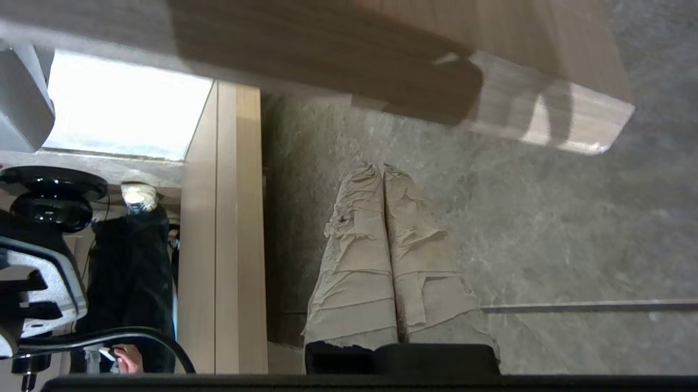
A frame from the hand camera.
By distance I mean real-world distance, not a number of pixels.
Tell me how far it is between pixel <644, 282> and pixel <649, 179>. Use a full sentence. Pixel <649, 179> lies at a distance from pixel <644, 282> of about 5.7 cm.
Compute the depth of pixel <516, 329> in camera coordinates. Tell me briefly. The range from the camera to pixel <516, 329> is 25.1 cm.
distance camera pixel <649, 179>
Tell me briefly. The scene depth at pixel <649, 179> is 19.0 cm.
